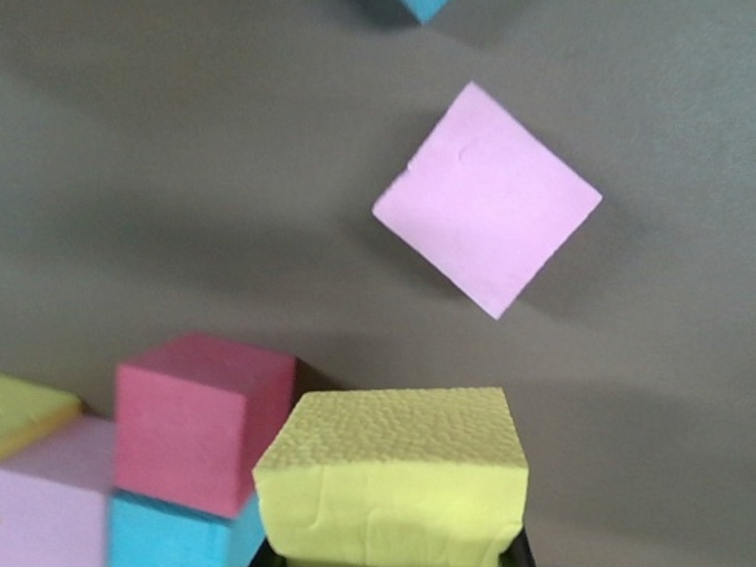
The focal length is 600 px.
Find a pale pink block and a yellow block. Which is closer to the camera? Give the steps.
Pale pink block: at (485, 204), depth ≈ 21.7 cm
Yellow block: at (393, 490), depth ≈ 12.3 cm
Compare the depths: 12.3 < 21.7
Closer: yellow block
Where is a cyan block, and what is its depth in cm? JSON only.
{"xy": [167, 544], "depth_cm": 27.1}
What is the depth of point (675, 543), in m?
0.297
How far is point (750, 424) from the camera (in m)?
0.278
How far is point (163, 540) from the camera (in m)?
0.271
